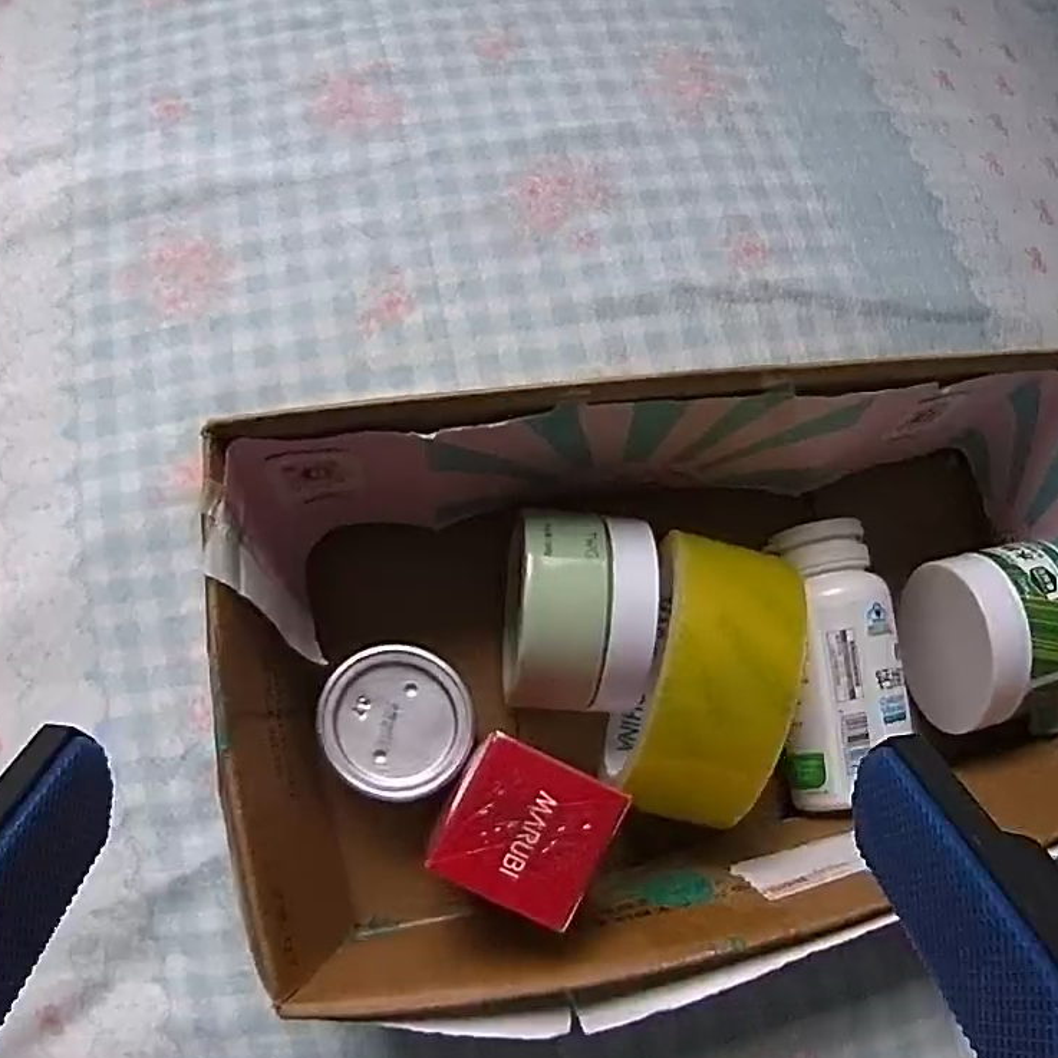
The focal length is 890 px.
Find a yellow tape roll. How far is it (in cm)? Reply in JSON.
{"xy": [696, 758], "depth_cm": 24.6}
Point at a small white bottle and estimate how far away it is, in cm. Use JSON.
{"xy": [856, 686], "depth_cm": 28.7}
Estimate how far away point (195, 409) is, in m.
0.350
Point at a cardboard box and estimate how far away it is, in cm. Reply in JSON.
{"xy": [353, 933], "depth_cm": 27.7}
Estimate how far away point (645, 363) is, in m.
0.365
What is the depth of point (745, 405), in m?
0.275
